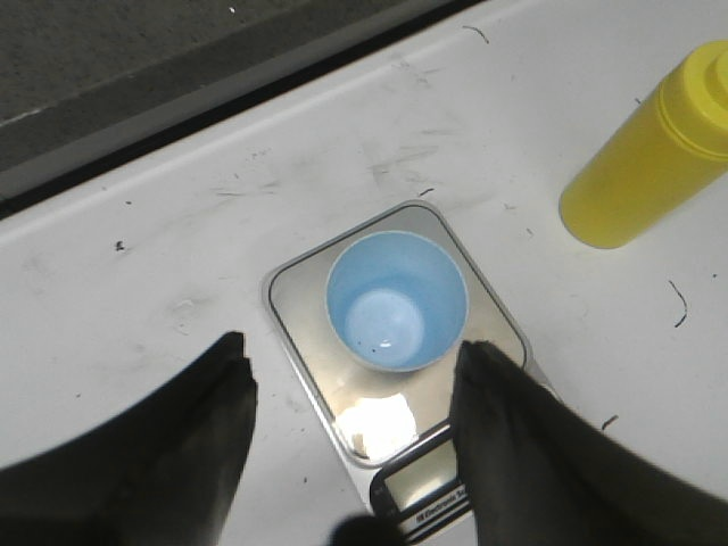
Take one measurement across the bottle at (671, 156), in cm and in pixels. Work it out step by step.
Actual span: about 5.8 cm
Opposite edges: (629, 118), (704, 186)
Span in pixels = sqrt((704 - 629)^2 + (186 - 118)^2) = 101 px
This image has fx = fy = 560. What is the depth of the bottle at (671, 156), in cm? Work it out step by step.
Distance from the camera = focal length * actual span / span in pixels = 560 * 5.8 / 101 = 32.2 cm
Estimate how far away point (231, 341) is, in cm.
11.4
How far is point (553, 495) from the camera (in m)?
0.078
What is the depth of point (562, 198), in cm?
44.1
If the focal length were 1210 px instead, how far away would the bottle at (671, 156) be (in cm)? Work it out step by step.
Distance from the camera = focal length * actual span / span in pixels = 1210 * 5.8 / 101 = 69.5 cm
